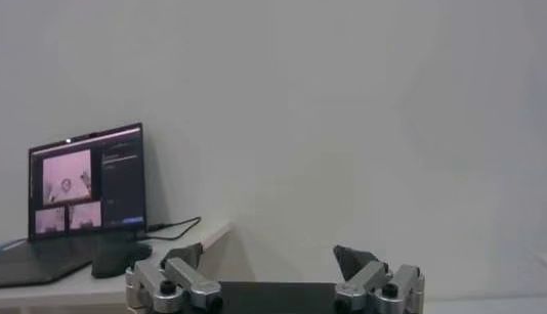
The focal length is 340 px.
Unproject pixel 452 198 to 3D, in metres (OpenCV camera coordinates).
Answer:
(0.334, 0.079, 0.642)

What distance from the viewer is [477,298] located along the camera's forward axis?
0.63 meters

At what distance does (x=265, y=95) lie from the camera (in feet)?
2.38

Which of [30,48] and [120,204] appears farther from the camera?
[30,48]

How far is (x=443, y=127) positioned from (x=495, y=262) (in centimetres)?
26.5

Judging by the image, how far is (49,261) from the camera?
0.59 metres

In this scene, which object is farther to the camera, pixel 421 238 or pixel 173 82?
pixel 173 82

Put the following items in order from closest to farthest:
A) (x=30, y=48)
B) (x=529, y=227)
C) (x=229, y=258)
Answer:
(x=529, y=227), (x=229, y=258), (x=30, y=48)

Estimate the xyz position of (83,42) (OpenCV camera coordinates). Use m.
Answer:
(-0.486, -0.293, 0.842)

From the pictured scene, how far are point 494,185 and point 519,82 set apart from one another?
184mm

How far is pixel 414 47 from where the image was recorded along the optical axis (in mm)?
647

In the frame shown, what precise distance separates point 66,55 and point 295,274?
0.80m

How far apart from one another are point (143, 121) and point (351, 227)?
0.54m

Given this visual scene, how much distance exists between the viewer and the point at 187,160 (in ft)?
2.57

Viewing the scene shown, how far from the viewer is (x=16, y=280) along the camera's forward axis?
1.654ft

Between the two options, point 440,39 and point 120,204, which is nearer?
point 440,39

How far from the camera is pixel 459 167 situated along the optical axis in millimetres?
636

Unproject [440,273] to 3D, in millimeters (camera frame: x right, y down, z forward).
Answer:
(321, 224, 652)

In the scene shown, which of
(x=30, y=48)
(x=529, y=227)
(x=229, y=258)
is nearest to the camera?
(x=529, y=227)

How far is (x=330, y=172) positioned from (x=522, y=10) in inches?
16.88

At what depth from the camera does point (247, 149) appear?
74.3cm

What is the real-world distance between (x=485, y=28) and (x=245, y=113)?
1.544 ft

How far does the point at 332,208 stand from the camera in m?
0.70
